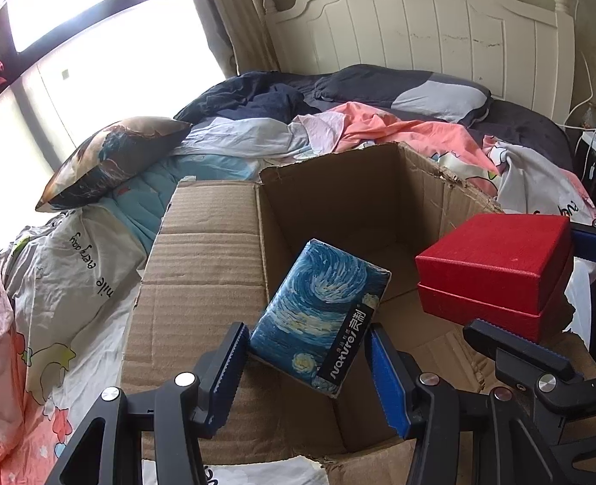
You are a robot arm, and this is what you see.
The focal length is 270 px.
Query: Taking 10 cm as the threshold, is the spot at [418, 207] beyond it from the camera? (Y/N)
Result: Y.
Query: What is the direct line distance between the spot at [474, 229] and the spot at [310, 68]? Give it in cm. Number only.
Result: 145.5
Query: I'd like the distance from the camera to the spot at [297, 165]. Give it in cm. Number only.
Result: 26.1
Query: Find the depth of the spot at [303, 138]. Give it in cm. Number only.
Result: 60.5
